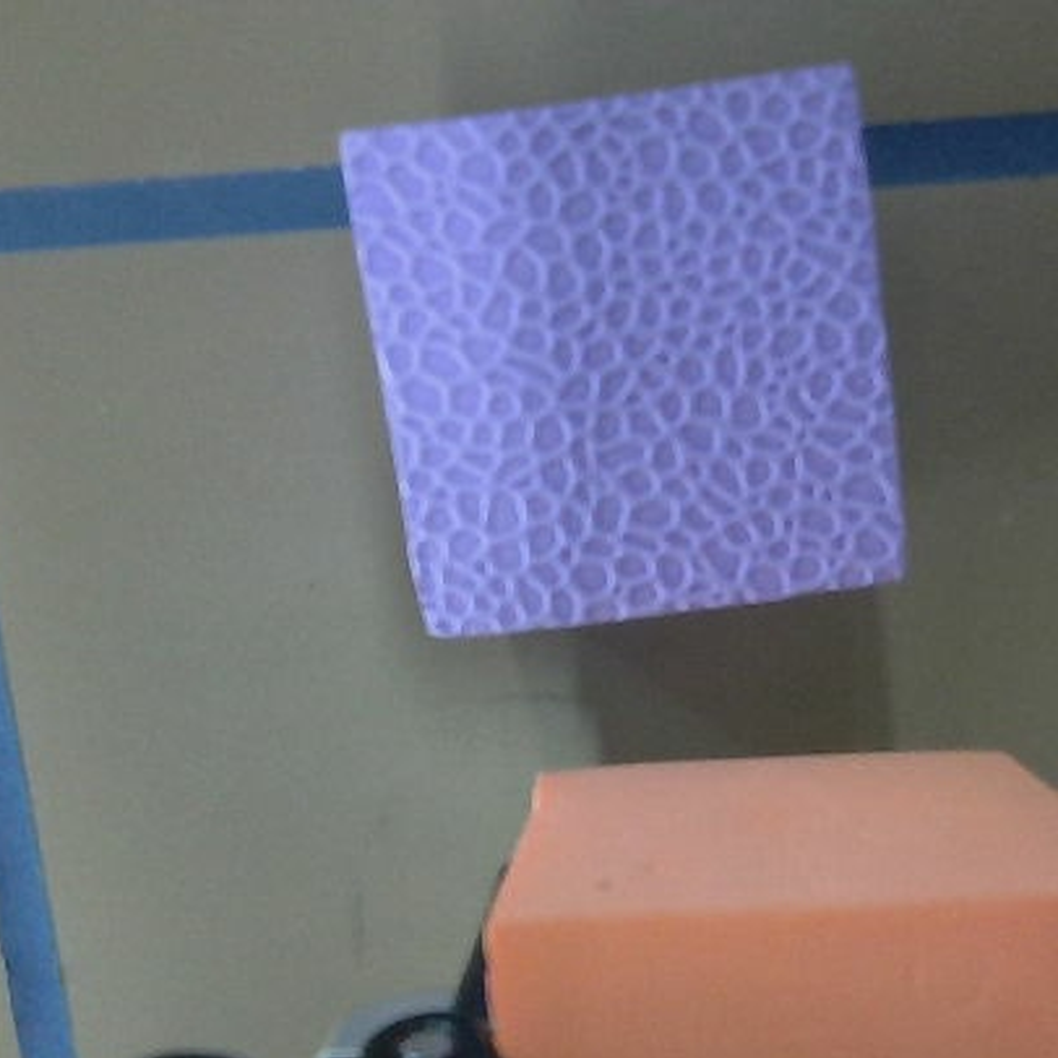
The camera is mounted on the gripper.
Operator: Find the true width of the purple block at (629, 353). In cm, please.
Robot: approximately 5.7 cm
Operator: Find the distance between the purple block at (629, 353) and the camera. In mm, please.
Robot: approximately 138 mm
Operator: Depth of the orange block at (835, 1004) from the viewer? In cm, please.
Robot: approximately 10.5 cm
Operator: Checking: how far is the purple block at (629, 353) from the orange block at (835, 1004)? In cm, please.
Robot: approximately 7.4 cm
